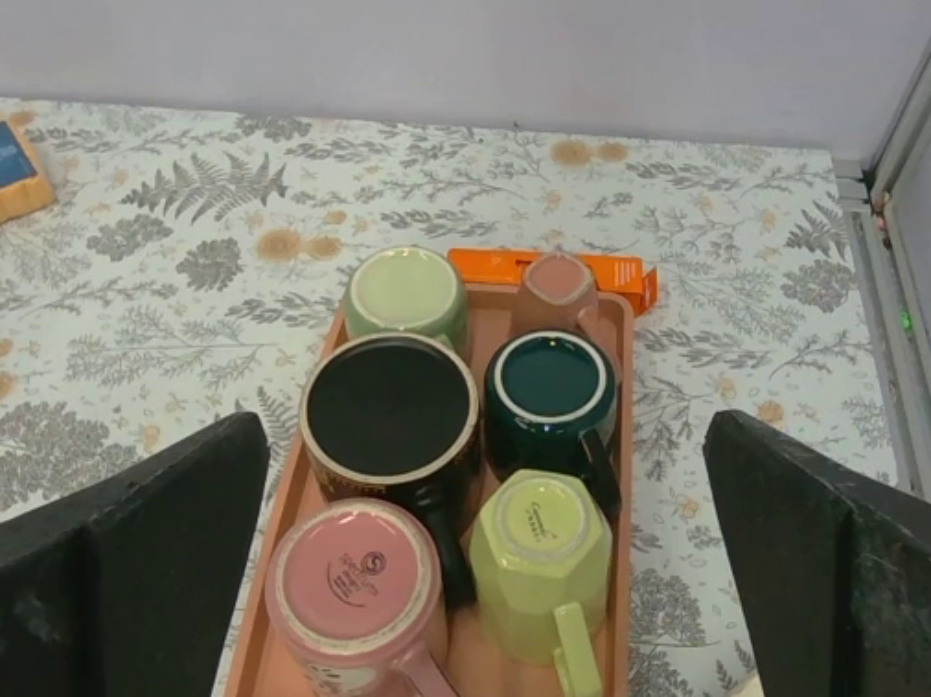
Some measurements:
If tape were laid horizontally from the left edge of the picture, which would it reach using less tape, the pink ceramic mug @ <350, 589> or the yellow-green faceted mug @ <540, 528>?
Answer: The pink ceramic mug.
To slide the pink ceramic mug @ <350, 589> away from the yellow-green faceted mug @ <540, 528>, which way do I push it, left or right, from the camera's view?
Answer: Left.
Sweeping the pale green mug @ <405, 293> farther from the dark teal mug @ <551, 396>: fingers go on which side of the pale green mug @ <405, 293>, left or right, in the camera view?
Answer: Right.
